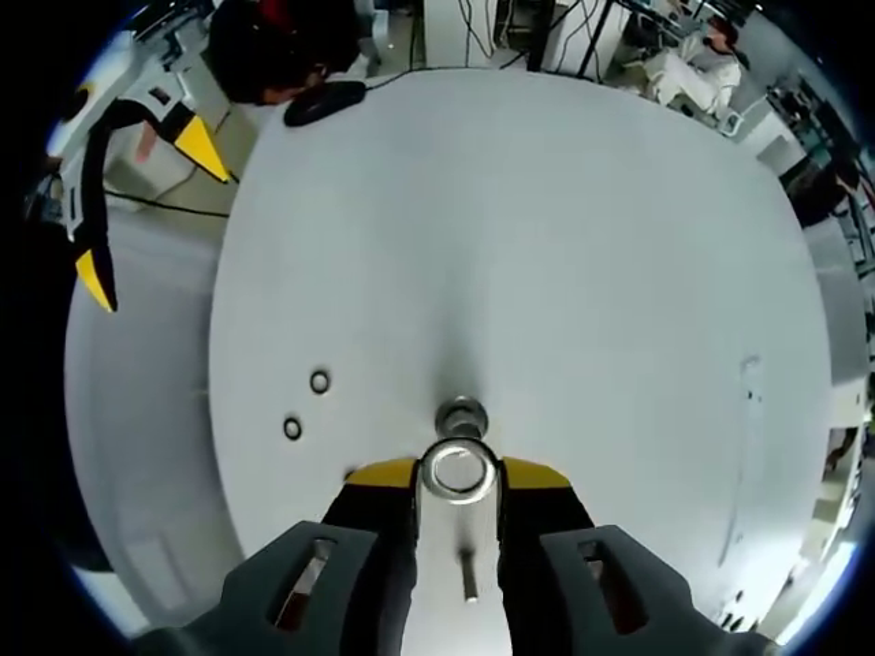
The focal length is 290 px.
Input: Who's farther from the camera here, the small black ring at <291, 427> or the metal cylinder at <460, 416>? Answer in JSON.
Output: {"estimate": "small black ring"}
